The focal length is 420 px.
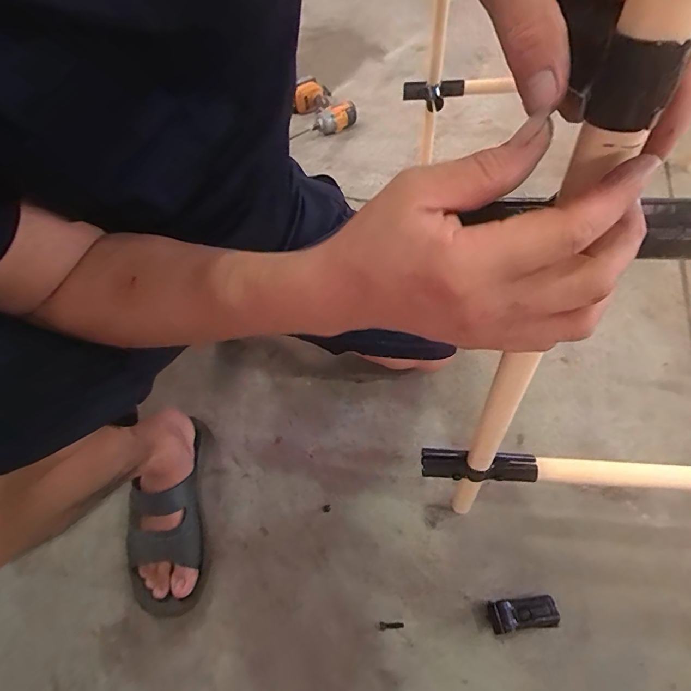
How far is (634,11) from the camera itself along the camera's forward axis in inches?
5.99

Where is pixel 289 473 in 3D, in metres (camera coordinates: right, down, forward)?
(-0.089, 0.205, 0.667)

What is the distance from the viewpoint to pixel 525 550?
58.6 cm

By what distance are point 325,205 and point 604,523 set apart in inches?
23.93

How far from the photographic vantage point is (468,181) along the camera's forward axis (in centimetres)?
19.3

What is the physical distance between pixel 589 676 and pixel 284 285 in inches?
24.36

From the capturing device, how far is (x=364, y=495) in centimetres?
64.5

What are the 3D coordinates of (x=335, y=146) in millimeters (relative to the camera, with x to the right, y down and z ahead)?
(-30, -584, 1226)

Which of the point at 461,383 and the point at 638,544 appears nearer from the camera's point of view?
the point at 638,544

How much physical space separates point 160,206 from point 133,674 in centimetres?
69.3

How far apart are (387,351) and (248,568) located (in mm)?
381

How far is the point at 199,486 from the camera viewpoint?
656 mm

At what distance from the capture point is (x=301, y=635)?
556 mm

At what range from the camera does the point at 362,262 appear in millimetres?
202

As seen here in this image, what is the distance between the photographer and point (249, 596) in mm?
592

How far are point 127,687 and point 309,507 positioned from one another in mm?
358

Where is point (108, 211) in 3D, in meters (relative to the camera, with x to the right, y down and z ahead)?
(-0.175, -0.099, 0.308)

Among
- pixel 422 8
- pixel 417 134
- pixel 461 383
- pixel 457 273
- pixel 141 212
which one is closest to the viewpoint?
pixel 457 273

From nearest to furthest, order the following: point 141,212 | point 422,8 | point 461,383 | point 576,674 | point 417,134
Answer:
point 141,212, point 576,674, point 461,383, point 417,134, point 422,8

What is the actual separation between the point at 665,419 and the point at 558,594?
340 mm

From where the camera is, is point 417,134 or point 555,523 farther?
point 417,134

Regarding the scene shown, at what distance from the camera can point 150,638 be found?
23.30 inches
